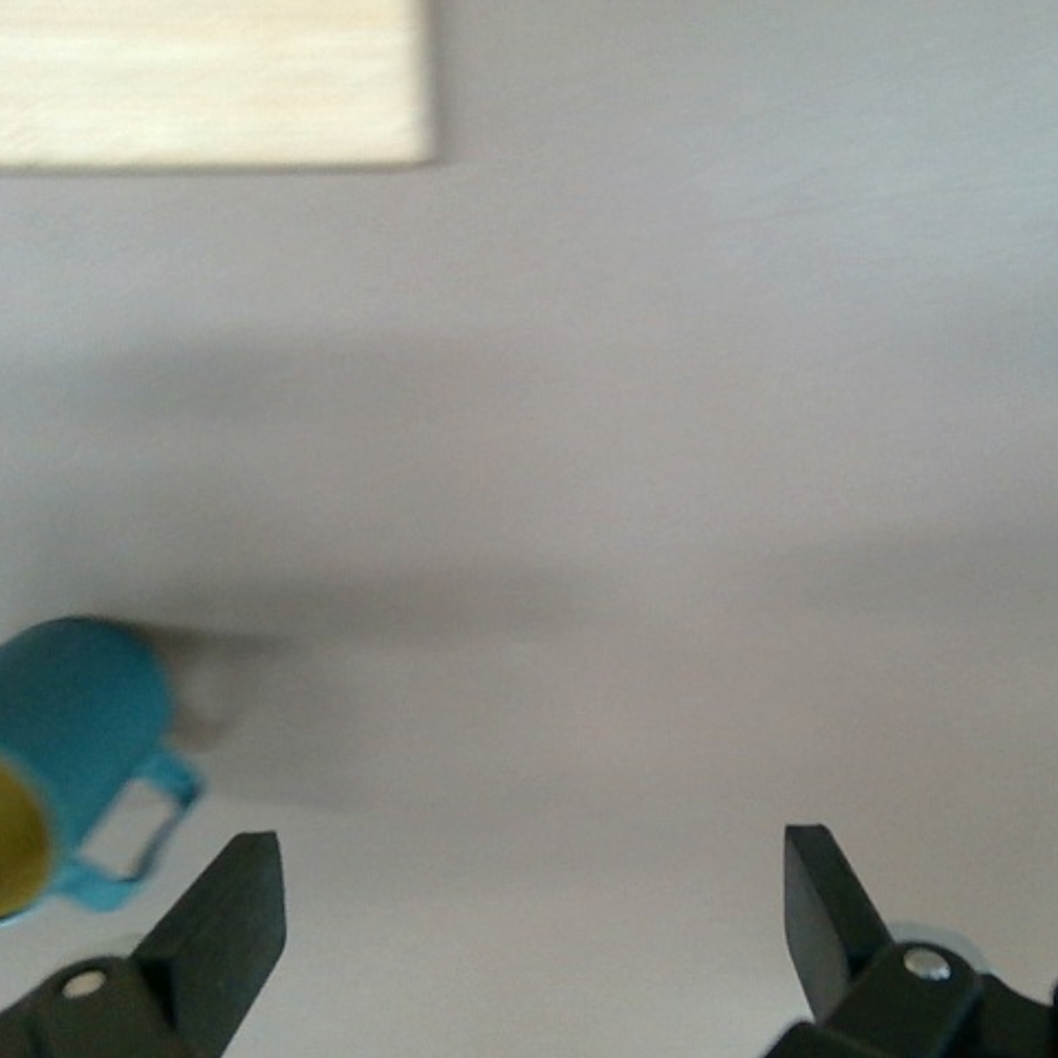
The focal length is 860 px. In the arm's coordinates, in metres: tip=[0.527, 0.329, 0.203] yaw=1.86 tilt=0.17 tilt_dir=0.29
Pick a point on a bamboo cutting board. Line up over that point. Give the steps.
Bamboo cutting board: at (146, 91)
Where the gripper would land: (560, 540)
Offset right in the picture ~ -0.142 m
Offset up in the picture ~ 0.169 m
Picture right, in the arm's axes = (cos(yaw), sin(yaw)) = (cos(1.86), sin(1.86)) = (-0.285, 0.958)
Picture up, in the arm's axes = (-sin(yaw), cos(yaw)) = (-0.958, -0.285)
Move = offset right * picture right + offset up * picture up = -0.142 * (-0.285, 0.958) + 0.169 * (-0.958, -0.285) = (-0.121, -0.184) m
Target = tip + move = (0.527, 0.329) + (-0.121, -0.184) = (0.406, 0.145) m
Distance to move = sqrt((-0.121)**2 + (-0.184)**2) = 0.220 m
Lined up before moving (within 0.02 m)? 0.220 >= 0.02, so no
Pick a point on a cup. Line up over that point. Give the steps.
Cup: at (14, 761)
Where the gripper would land: (560, 540)
Offset right in the picture ~ -0.173 m
Offset up in the picture ~ -0.041 m
Picture right, in the arm's axes = (cos(yaw), sin(yaw)) = (cos(1.86), sin(1.86)) = (-0.285, 0.958)
Picture up, in the arm's axes = (-sin(yaw), cos(yaw)) = (-0.958, -0.285)
Move = offset right * picture right + offset up * picture up = -0.173 * (-0.285, 0.958) + (-0.041) * (-0.958, -0.285) = (0.089, -0.154) m
Target = tip + move = (0.527, 0.329) + (0.089, -0.154) = (0.616, 0.175) m
Distance to move = sqrt(0.089**2 + (-0.154)**2) = 0.178 m
Lined up before moving (within 0.02 m)? 0.178 >= 0.02, so no
